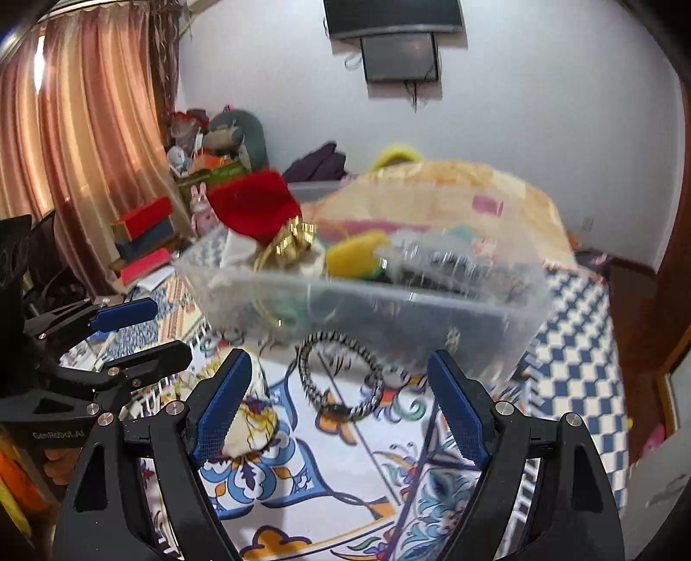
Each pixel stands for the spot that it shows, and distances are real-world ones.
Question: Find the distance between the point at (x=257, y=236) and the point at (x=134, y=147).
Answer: 188.1 cm

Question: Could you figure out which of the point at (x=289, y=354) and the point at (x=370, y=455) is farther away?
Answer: The point at (x=289, y=354)

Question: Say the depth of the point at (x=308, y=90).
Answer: 129.9 cm

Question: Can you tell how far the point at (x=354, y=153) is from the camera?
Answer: 148.6 cm

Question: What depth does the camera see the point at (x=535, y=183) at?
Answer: 115.0 cm

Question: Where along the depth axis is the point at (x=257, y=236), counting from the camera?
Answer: 18.1 cm

